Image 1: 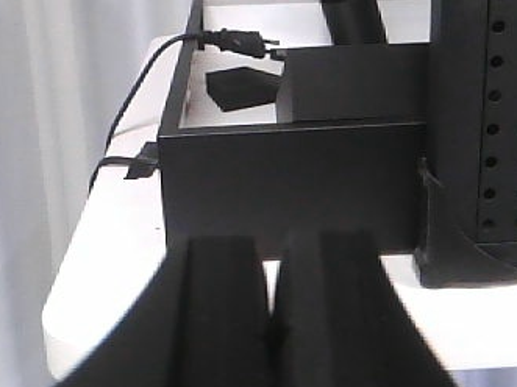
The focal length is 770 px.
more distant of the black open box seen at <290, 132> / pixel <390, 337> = the black open box seen at <290, 132>
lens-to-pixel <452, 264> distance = 37.5 centimeters
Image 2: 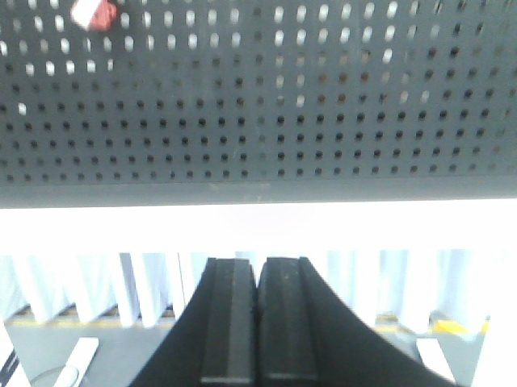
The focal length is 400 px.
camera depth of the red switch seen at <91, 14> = 27.8 centimeters
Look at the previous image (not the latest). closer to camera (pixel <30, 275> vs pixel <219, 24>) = pixel <219, 24>
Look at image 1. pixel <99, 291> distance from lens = 39.5 centimeters
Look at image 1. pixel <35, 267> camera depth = 122.6 centimeters
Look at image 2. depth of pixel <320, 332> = 7.8 centimeters
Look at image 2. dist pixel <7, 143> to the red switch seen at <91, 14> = 13.8 centimeters
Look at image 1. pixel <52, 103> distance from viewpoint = 111.4 centimeters
